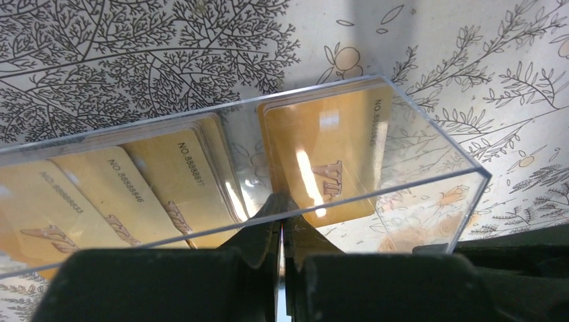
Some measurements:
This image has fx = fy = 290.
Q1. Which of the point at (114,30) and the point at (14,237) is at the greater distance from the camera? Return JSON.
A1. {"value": "point at (14,237)"}

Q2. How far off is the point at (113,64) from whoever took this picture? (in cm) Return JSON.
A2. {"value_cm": 10.1}

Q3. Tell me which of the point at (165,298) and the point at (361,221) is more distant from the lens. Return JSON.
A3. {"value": "point at (361,221)"}

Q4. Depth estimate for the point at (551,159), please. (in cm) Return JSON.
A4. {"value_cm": 18.4}

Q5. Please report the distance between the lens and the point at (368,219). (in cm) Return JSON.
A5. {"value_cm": 19.4}

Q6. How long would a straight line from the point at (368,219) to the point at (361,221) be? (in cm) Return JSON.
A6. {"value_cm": 0.5}

